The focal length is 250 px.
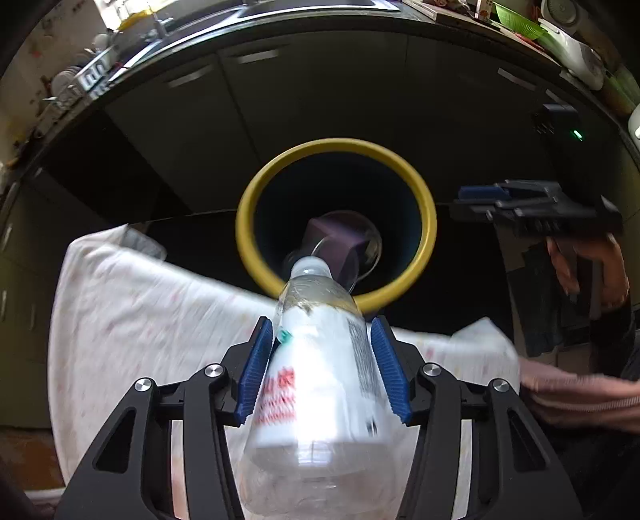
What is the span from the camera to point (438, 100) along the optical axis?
1.508 feet

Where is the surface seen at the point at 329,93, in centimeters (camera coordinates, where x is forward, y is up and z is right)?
(47.6, 40.1, 2.9)

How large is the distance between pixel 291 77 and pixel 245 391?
0.584m

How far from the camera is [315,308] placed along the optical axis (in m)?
0.112

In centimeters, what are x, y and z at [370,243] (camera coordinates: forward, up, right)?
(40.9, 3.6, 8.9)

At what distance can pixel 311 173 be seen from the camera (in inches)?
13.60

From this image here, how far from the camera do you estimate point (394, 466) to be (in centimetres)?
14.6

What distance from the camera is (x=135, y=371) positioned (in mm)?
186

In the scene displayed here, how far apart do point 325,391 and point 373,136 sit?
686 millimetres

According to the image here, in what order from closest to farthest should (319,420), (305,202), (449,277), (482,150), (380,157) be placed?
1. (319,420)
2. (380,157)
3. (305,202)
4. (482,150)
5. (449,277)

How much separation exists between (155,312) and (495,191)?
0.380 metres

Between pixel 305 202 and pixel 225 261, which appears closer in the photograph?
pixel 305 202

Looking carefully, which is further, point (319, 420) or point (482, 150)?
point (482, 150)

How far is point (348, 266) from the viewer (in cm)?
33.4

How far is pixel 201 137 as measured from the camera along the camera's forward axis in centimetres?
58.8

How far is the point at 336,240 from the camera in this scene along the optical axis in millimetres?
334

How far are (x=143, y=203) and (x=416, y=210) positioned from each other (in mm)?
1099

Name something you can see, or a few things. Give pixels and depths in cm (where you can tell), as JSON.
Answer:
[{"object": "plastic water bottle", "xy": [320, 384]}, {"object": "purple box", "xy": [323, 234], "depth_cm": 34.7}, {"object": "trash bin", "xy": [423, 224], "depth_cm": 27.2}, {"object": "clear plastic cup", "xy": [359, 236]}, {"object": "table", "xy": [132, 320], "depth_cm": 20.5}]
